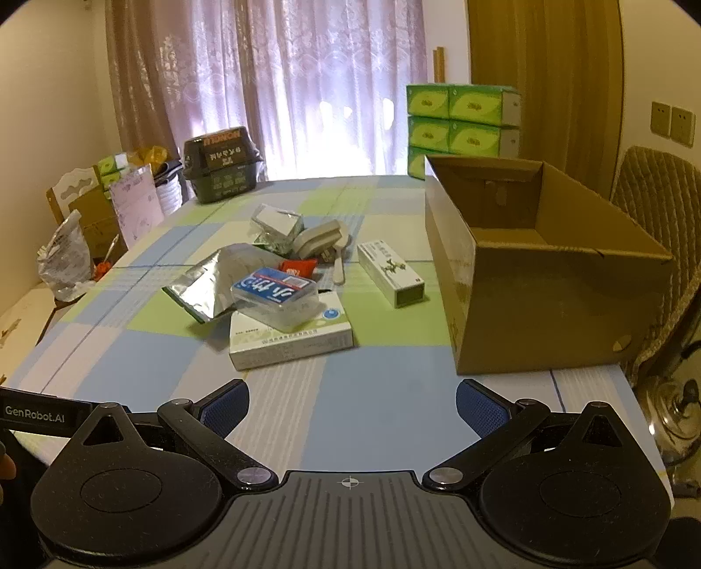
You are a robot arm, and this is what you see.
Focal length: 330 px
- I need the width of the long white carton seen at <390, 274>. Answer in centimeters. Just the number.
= 4.6
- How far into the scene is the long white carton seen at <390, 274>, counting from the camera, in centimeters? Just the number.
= 38.6
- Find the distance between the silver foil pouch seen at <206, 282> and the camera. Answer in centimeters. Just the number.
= 34.9
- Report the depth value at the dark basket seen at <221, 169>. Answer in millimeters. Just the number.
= 714
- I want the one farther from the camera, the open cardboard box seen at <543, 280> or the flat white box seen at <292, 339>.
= flat white box
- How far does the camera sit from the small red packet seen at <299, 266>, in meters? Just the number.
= 0.424
